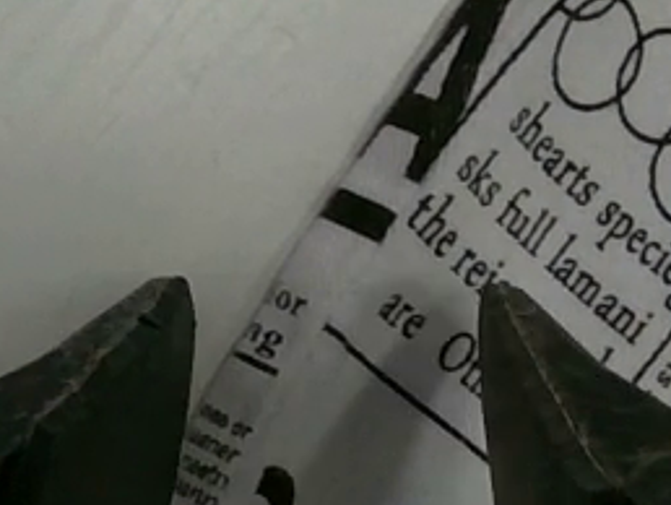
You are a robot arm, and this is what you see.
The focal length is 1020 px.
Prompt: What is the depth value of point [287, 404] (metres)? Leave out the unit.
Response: 0.159

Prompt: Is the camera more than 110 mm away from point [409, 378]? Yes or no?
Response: yes

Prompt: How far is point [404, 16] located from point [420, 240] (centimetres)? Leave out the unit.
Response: 3.5

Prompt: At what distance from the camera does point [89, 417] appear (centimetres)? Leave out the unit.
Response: 10.1

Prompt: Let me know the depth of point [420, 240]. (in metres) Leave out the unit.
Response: 0.161

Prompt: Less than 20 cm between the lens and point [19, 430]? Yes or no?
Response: yes

